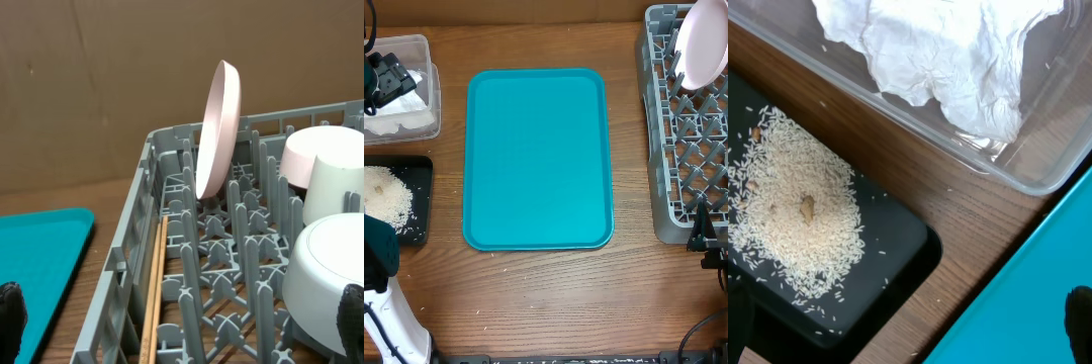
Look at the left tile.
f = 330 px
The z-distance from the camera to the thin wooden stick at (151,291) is 0.316 metres.
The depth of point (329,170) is 0.316 metres.
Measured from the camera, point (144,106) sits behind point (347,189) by 0.276 metres.
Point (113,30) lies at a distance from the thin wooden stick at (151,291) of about 0.424 metres.
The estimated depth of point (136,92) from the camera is 0.576 metres.
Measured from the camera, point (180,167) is 0.570 metres away.
